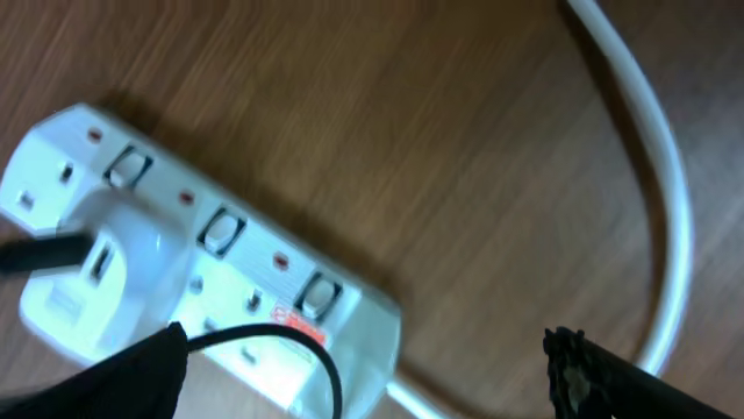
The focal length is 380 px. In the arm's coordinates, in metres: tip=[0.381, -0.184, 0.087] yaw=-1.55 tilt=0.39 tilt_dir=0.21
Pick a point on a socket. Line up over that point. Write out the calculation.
Socket: at (221, 251)
Where the gripper would land: (383, 268)
Offset right in the picture ≈ -0.074 m
Offset up in the picture ≈ 0.011 m
Picture right, in the arm's axes = (cos(yaw), sin(yaw)) = (cos(-1.55), sin(-1.55)) = (0.021, -1.000)
Picture up, in the arm's axes = (-sin(yaw), cos(yaw)) = (1.000, 0.021)
Move = offset right × picture right + offset up × picture up = -0.074 × (0.021, -1.000) + 0.011 × (1.000, 0.021) = (0.009, 0.074) m
New position = tip + move = (0.381, -0.184) + (0.009, 0.074) = (0.390, -0.110) m
Distance to move = √(0.009² + 0.074²) = 0.075 m
Lined up already (within 0.02 m)? 0.075 ≥ 0.02, so no
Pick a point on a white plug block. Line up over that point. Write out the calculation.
White plug block: at (88, 262)
Where the gripper would land: (383, 268)
Offset right in the picture ≈ -0.110 m
Offset up in the picture ≈ 0.011 m
Picture right, in the arm's axes = (cos(yaw), sin(yaw)) = (cos(-1.55), sin(-1.55)) = (0.021, -1.000)
Picture up, in the arm's axes = (-sin(yaw), cos(yaw)) = (1.000, 0.021)
Move = offset right × picture right + offset up × picture up = -0.110 × (0.021, -1.000) + 0.011 × (1.000, 0.021) = (0.009, 0.110) m
New position = tip + move = (0.381, -0.184) + (0.009, 0.110) = (0.390, -0.074) m
Distance to move = √(0.009² + 0.110²) = 0.110 m
Lined up already (within 0.02 m)? 0.110 ≥ 0.02, so no
